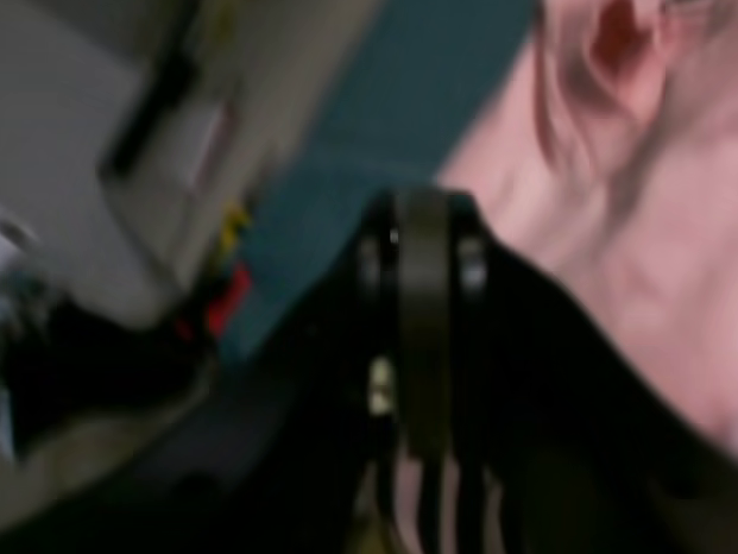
Prompt: Not the pixel distance, the real one: how far is pixel (489, 278) from pixel (234, 294), in centimeters? Format: JSON
Response: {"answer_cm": 43.9}

Prompt: Not the pixel distance, the real one: how far is pixel (426, 326) from pixel (692, 509), in centimeters? Format: JSON
Response: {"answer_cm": 4.3}

Prompt: Not the pixel distance, the real one: how far is pixel (265, 434) from pixel (418, 331), in centimeters? Format: JSON
Response: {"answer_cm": 3.0}

Prompt: closest to cam between pixel (89, 222) and pixel (426, 326)? Format: JSON
Response: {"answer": "pixel (426, 326)"}

Prompt: What's the depth of pixel (692, 509) in this frame, in centimeters? Format: JSON
Response: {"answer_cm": 5.3}

Prompt: Could you estimate how far pixel (234, 294) is from the camera, in centimeters? Format: JSON
Response: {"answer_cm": 51.2}

